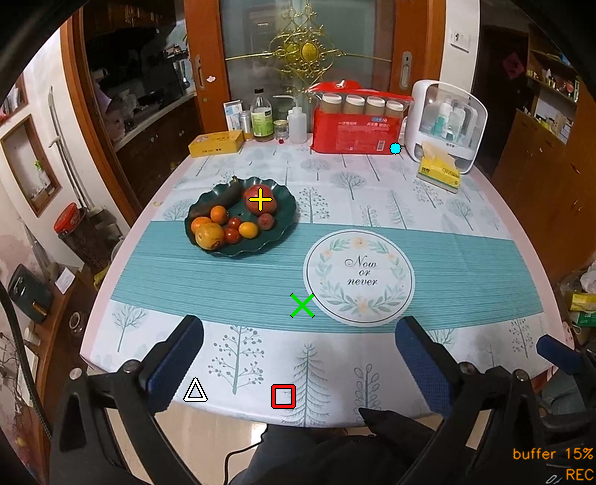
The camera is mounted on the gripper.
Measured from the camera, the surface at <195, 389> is 0.27 meters away.
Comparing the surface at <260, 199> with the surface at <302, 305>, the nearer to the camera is the surface at <302, 305>.
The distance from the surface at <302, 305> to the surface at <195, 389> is 0.21 meters.
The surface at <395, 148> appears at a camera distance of 0.67 meters.
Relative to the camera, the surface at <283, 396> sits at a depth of 0.27 meters.
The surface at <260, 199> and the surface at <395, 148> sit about 0.53 meters from each other.
